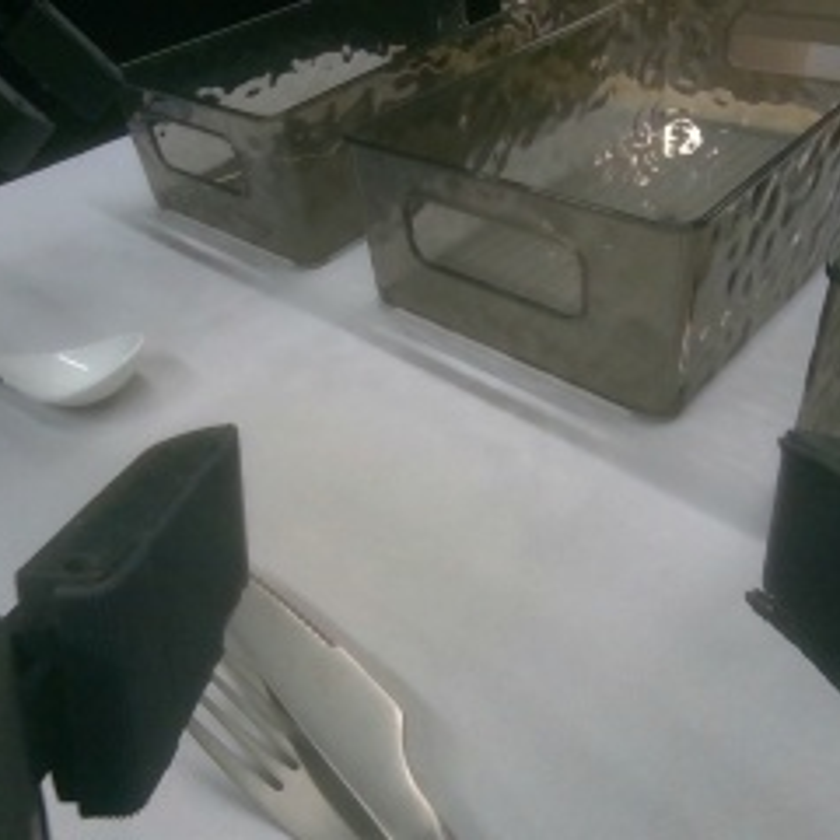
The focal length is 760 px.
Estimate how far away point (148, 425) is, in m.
0.30
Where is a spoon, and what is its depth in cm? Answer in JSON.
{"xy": [68, 376], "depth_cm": 31.5}
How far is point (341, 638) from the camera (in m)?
0.22
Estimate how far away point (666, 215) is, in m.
0.37
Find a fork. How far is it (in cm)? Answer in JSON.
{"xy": [253, 743], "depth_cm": 19.3}
